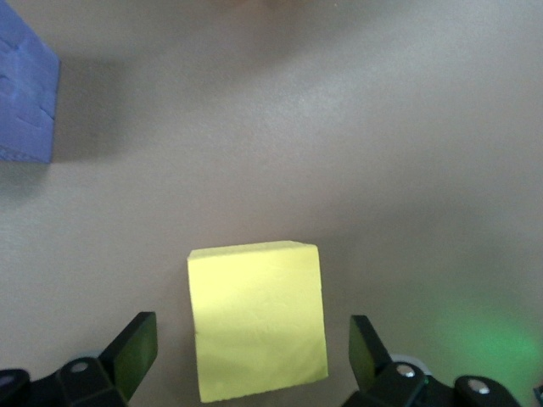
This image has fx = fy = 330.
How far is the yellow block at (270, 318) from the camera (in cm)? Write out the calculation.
True size ≈ 5.7 cm
Edges: (195, 326), (322, 314)
Apparent size = sqrt((322 - 195)^2 + (326 - 314)^2) = 128 px
Distance from the camera = focal length * true size / apparent size = 330 * 5.7 / 128 = 14.7 cm
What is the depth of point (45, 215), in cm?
18.0
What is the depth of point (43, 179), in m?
0.181
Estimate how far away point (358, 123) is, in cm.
22.3
